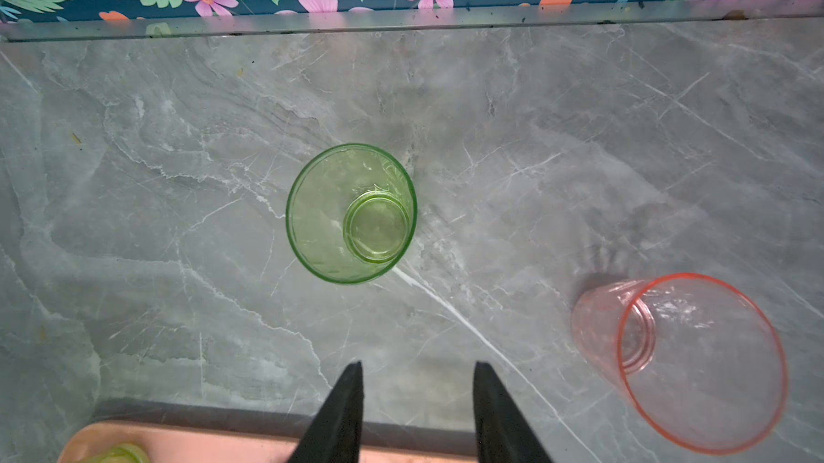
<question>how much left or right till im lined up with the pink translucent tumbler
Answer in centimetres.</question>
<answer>right: 21</answer>
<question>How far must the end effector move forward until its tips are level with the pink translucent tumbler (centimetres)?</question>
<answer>11</answer>
